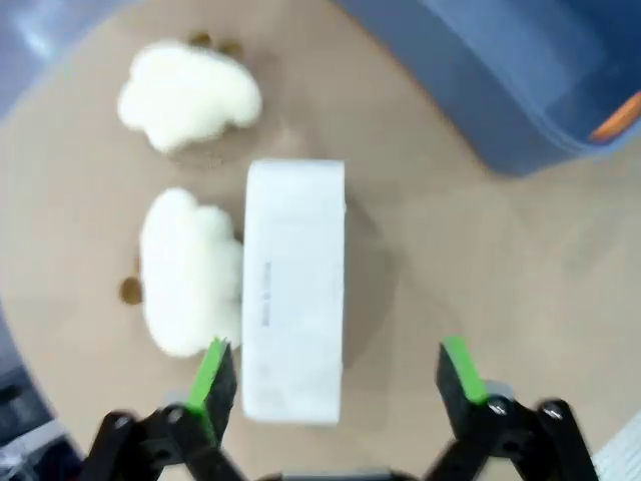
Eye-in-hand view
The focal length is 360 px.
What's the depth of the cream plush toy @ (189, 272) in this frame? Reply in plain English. It's roughly 19.8 cm from the lens.
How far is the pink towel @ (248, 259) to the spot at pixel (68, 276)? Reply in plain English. No pink towel in view, so I can't say.
